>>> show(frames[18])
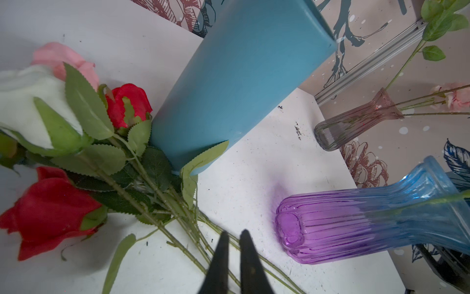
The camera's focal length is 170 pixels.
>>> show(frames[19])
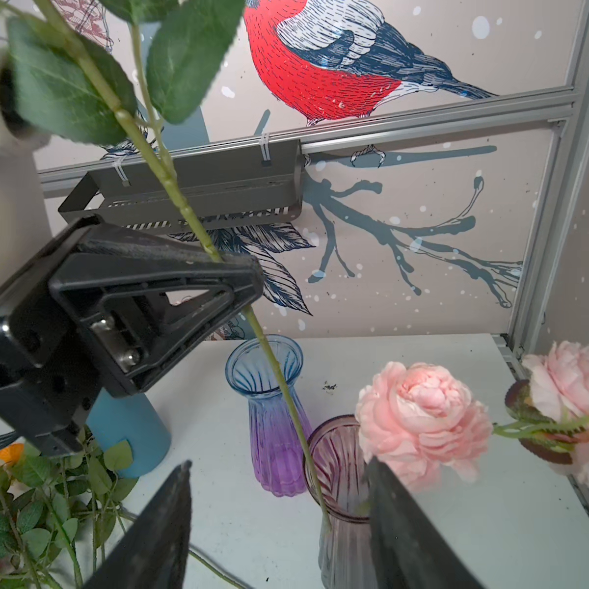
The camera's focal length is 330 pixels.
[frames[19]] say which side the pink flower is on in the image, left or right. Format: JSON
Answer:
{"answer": "right"}
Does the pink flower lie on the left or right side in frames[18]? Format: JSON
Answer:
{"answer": "left"}
